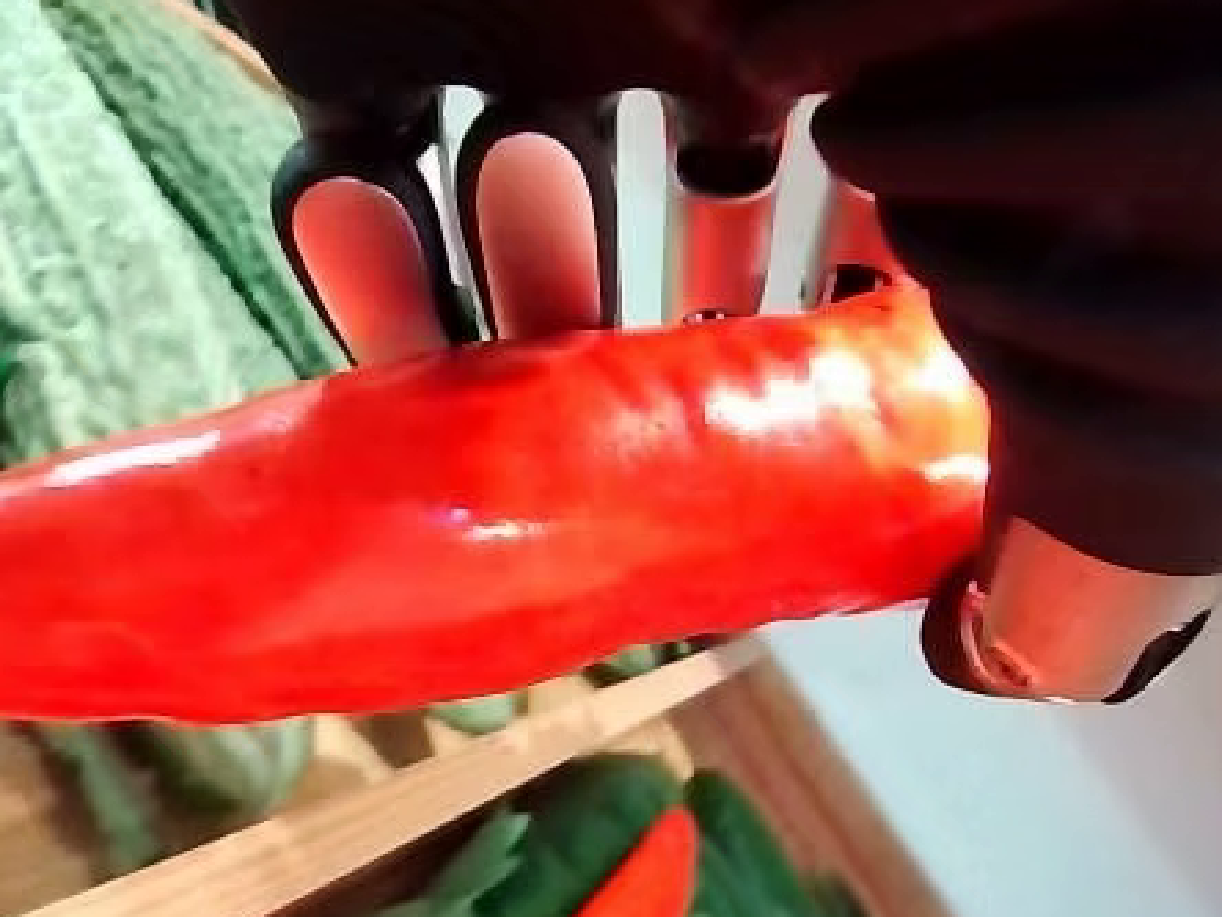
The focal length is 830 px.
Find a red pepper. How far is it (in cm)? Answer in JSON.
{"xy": [463, 521], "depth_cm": 9.5}
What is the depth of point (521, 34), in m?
0.07
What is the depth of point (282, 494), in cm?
9.2
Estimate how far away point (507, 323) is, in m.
0.12
